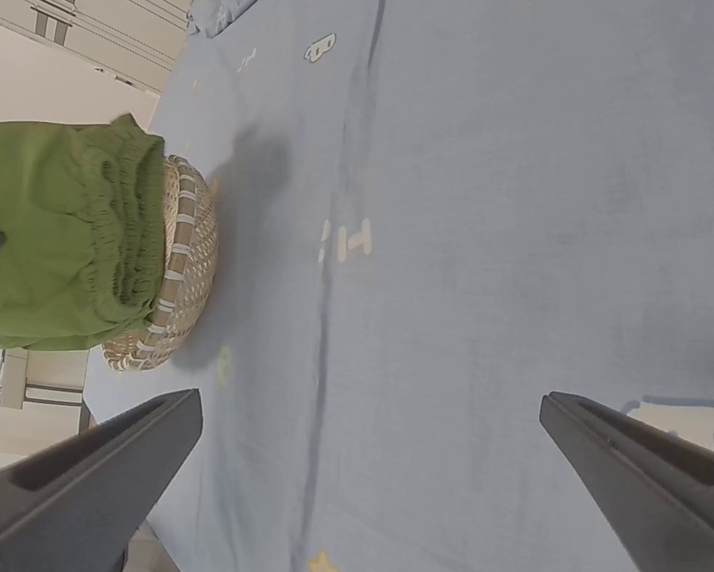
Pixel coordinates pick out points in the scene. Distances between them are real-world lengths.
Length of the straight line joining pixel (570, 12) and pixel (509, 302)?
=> Looks like 18.1 centimetres.
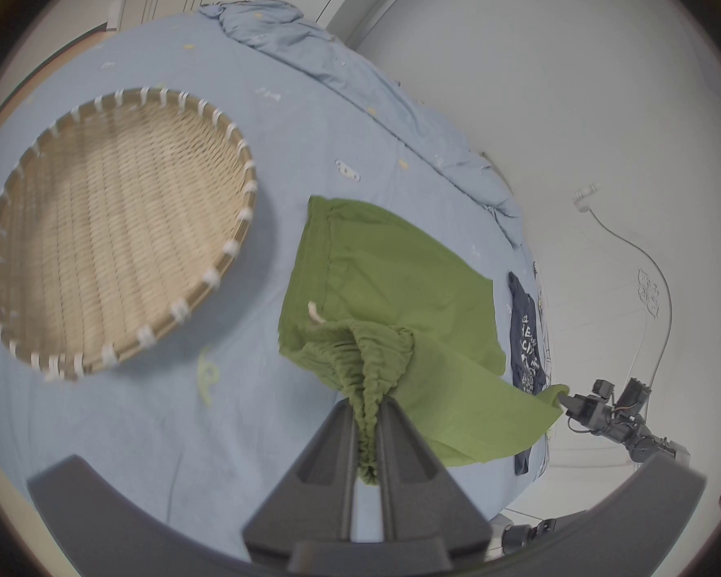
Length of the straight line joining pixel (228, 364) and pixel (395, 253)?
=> Looks like 26.1 centimetres.
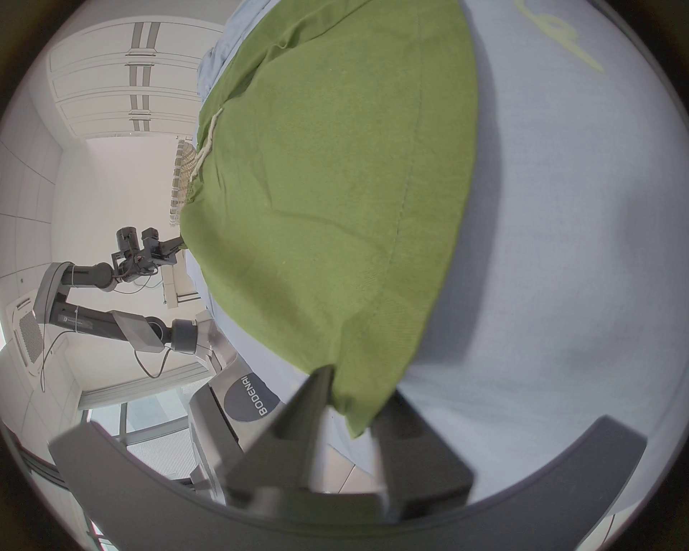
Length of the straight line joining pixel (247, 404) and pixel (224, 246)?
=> Looks like 19.9 centimetres.
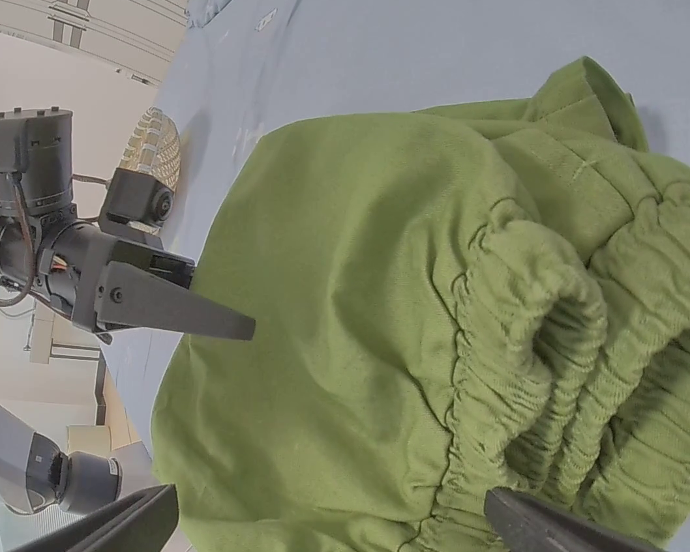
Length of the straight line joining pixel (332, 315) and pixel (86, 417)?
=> Looks like 398.8 centimetres.
